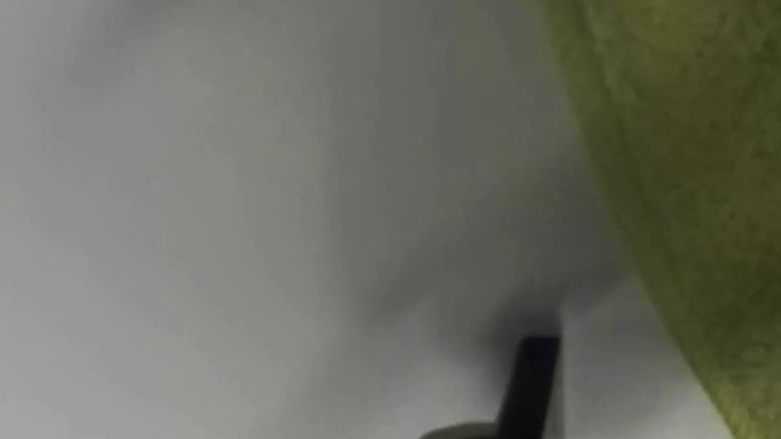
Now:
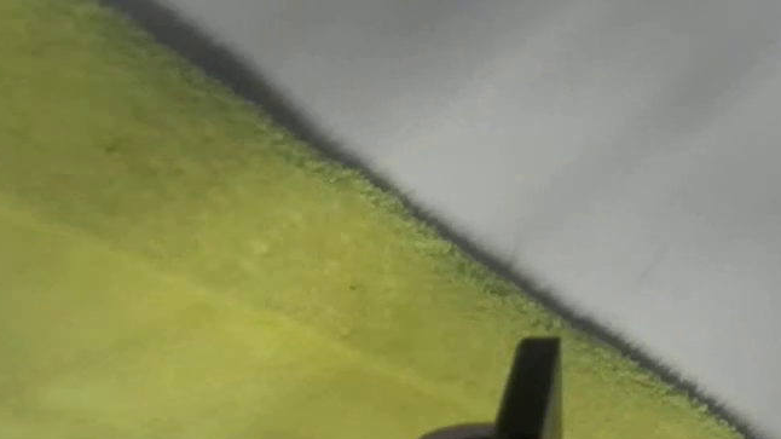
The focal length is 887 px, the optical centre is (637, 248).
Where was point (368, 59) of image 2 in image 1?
out of view
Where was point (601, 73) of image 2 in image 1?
out of view
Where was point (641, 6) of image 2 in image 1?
out of view
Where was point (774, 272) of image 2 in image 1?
out of view
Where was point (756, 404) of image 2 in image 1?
out of view
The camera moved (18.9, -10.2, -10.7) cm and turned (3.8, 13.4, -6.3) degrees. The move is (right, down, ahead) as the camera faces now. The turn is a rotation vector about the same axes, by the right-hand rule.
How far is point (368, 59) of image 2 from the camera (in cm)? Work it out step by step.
In image 1: out of view, so can't triangulate
Estimated depth: about 23.8 cm
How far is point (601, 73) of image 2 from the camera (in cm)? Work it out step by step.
In image 1: out of view, so can't triangulate
Estimated depth: about 25.3 cm
